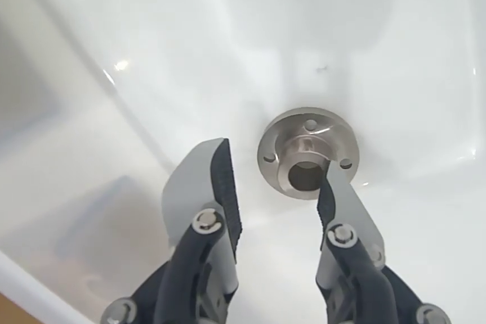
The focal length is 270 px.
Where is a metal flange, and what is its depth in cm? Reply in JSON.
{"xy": [307, 145], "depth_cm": 13.5}
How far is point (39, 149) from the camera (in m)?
0.180
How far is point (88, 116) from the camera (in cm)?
16.3
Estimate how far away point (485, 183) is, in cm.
14.9
